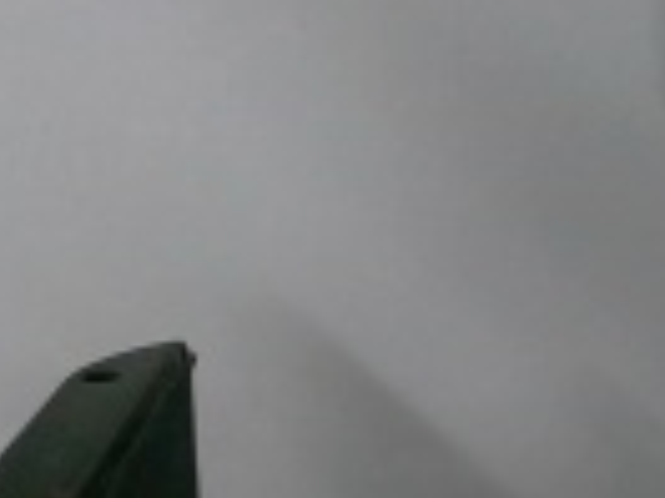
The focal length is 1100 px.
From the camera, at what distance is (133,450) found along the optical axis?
0.08 metres

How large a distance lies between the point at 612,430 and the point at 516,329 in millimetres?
16

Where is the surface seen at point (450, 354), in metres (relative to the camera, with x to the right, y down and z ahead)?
(0.013, 0.012, 0.122)

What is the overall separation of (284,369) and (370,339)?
10mm

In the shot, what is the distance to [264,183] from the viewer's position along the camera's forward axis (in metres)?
0.13

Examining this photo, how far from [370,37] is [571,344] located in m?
0.04

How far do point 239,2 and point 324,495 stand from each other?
58 mm

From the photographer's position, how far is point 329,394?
0.12 m

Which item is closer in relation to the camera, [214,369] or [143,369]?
[143,369]

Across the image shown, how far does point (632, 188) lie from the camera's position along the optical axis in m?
0.12

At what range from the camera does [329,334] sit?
12.4 cm

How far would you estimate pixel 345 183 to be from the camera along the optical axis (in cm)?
12.7

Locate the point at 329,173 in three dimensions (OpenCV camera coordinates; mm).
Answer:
(0, -8, 127)

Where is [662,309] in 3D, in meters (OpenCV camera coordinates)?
(0.037, 0.007, 0.122)

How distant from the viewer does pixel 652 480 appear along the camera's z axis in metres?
0.12

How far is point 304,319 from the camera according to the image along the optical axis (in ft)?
0.41

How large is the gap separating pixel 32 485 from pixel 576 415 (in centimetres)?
6.8

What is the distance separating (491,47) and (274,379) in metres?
0.04

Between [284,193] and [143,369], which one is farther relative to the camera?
[284,193]

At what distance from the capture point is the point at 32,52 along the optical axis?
0.13 metres
